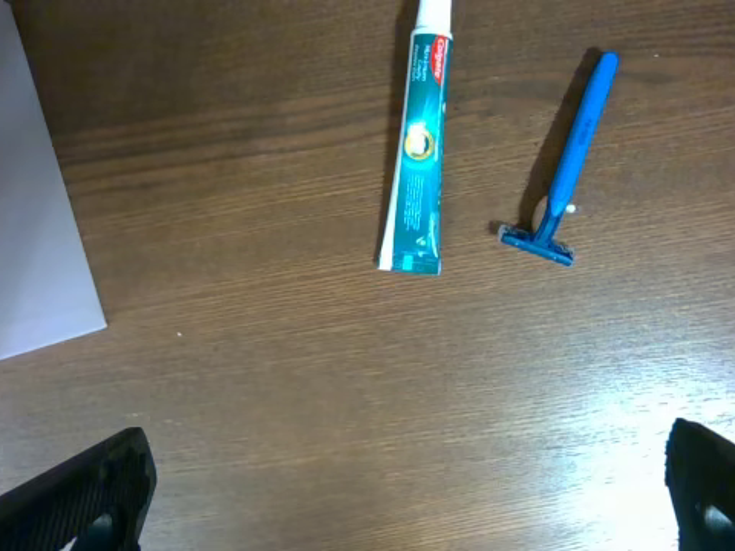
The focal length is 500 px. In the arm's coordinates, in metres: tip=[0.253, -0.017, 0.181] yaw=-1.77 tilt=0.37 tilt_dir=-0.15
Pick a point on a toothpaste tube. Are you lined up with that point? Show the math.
Toothpaste tube: pixel (411, 242)
Spot straight below the gripper: (399, 315)
Error right in the picture ≈ 0.006 m
Error up in the picture ≈ 0.042 m
Picture right, in the arm's axes = (cos(yaw), sin(yaw)) = (cos(-1.77), sin(-1.77)) = (-0.198, -0.980)
Picture up, in the arm's axes = (-sin(yaw), cos(yaw)) = (0.980, -0.198)
Move = error right * picture right + error up * picture up = 0.006 * (-0.198, -0.980) + 0.042 * (0.980, -0.198) = (0.040, -0.014) m
New position = tip + move = (0.253, -0.017) + (0.040, -0.014) = (0.293, -0.031) m
Distance to move = sqrt(0.040^2 + (-0.014)^2) = 0.042 m
Lined up (within 0.02 m)? 0.042 >= 0.02, so no
